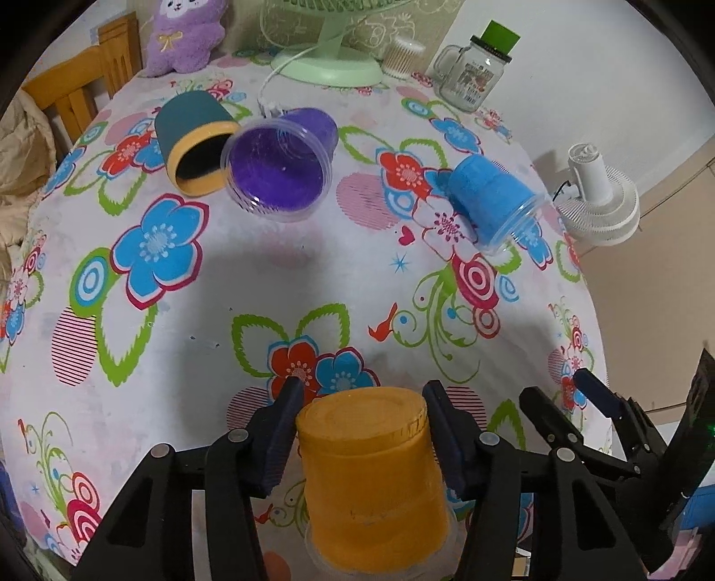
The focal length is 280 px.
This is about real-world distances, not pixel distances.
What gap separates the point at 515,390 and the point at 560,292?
15.1 centimetres

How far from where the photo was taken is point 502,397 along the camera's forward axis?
19.5 centimetres

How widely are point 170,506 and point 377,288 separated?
6.89 inches

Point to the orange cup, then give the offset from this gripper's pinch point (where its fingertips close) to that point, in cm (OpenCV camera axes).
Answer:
(373,478), offset (0.5, 2.1, -5.1)

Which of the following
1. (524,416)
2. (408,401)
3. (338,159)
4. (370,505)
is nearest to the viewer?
(370,505)

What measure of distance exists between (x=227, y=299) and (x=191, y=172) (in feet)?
0.384

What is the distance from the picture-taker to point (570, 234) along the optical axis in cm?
58.2

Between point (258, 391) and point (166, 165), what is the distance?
0.175m

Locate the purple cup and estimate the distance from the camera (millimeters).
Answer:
(282, 168), 199 millimeters

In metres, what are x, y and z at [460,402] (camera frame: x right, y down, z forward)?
(0.073, 0.066, 0.184)

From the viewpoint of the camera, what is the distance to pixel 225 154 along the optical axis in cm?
14.2

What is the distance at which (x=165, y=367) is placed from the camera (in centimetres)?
13.7

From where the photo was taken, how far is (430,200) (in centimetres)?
24.0

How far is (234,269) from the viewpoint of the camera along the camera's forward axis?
0.170m

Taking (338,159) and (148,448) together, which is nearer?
(148,448)

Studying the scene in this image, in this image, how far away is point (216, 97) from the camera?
22.1 cm

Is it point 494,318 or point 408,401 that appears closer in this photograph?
point 408,401

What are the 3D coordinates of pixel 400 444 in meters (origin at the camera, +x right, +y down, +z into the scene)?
(0.013, 0.044, 0.083)

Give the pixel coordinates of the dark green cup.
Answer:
(195, 139)

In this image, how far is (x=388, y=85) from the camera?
0.316m
